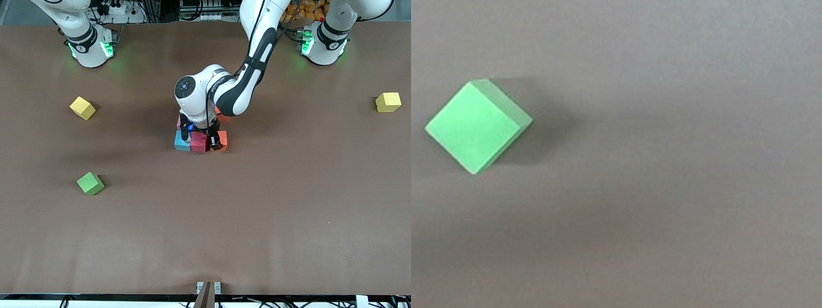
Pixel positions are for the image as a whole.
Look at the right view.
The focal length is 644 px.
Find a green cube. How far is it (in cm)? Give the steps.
Position in the image: (478, 125)
Endpoints: (449, 154), (507, 95)
Apparent span = √((507 − 449)² + (154 − 95)²) = 83 px
True span ≈ 7.4 cm
Depth = focal length × true span ÷ apparent span = 644 × 7.4 ÷ 83 = 57.4 cm
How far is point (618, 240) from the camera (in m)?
0.614
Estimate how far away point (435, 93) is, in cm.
60.9
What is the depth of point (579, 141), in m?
0.602
